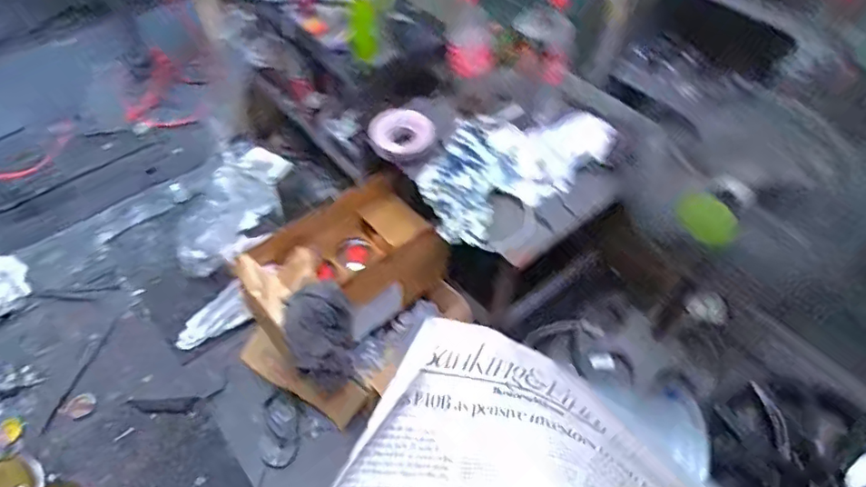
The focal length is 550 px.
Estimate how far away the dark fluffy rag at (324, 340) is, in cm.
121.7
